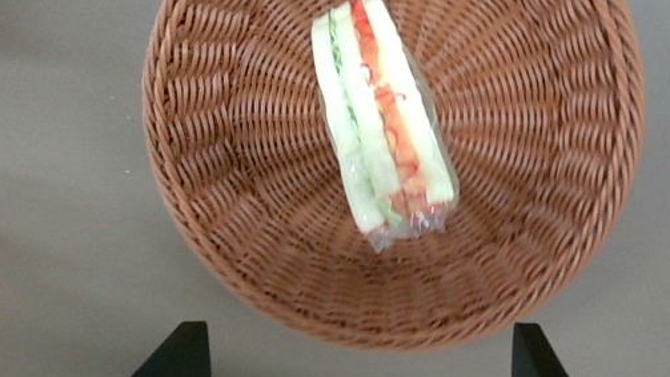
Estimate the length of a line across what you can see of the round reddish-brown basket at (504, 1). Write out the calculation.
Actual size ~ 28.6 cm
Edge pixels: (144, 99), (642, 99)
Size in pixels = 642 - 144 = 498 px
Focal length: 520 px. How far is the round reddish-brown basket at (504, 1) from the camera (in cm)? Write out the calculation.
Depth = focal length * actual size / size in pixels = 520 * 28.6 / 498 = 29.9 cm
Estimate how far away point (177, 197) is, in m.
0.311
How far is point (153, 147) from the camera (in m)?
0.305
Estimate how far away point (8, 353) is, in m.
0.391
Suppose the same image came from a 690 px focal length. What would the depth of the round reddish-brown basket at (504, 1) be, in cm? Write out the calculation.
Depth = focal length * actual size / size in pixels = 690 * 28.6 / 498 = 39.6 cm
